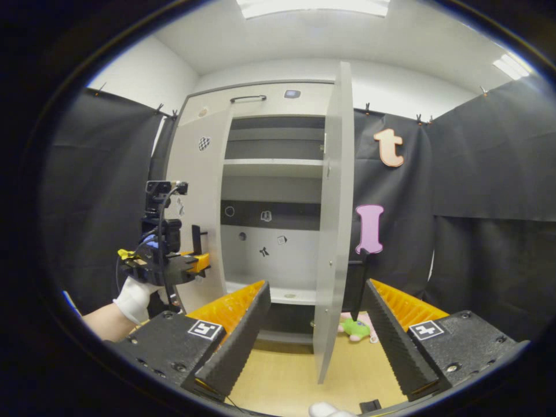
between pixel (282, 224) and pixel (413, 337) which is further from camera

Pixel (282, 224)

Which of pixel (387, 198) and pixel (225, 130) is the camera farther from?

Pixel (387, 198)

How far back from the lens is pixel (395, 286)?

87.0 cm

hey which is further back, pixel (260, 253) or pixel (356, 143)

Pixel (356, 143)

